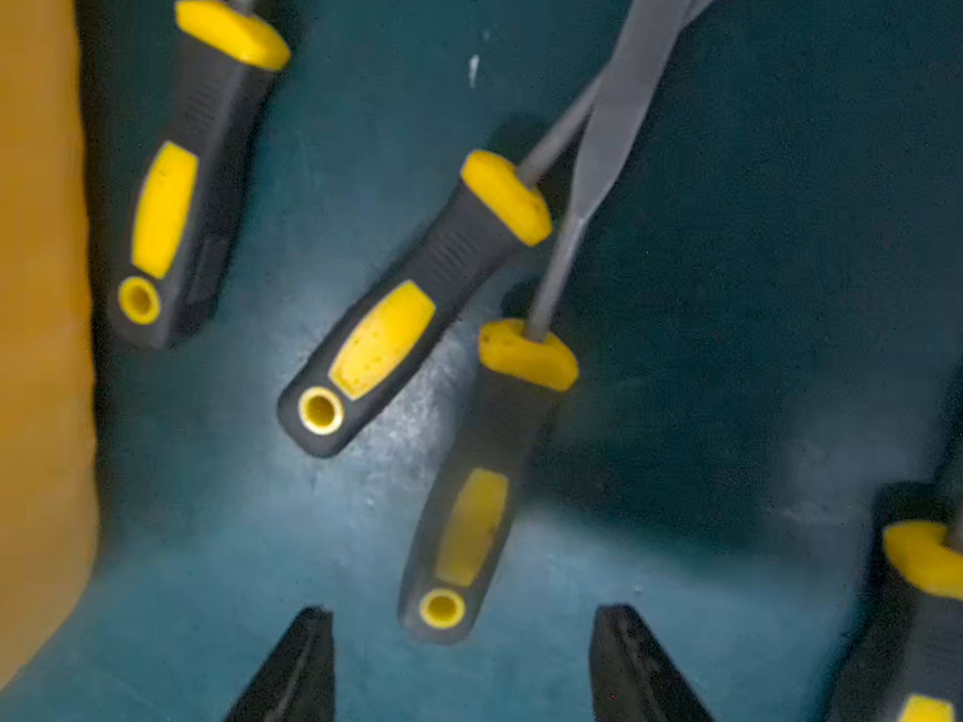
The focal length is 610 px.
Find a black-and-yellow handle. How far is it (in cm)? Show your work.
Pixel: (496, 222)
Edges: (285, 430), (520, 183)
Apparent size = √((520 - 285)² + (430 - 183)²) = 341 px
True size ≈ 5.6 cm
Distance = focal length · true size / apparent size = 610 · 5.6 / 341 = 10.0 cm
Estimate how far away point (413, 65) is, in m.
0.106
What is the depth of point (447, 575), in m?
0.109
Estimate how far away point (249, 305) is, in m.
0.125
